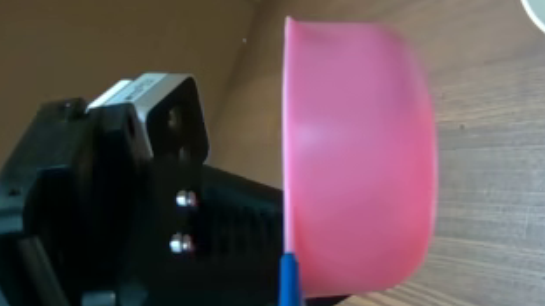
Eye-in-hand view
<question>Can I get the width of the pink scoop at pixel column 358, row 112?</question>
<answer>About 34 mm</answer>
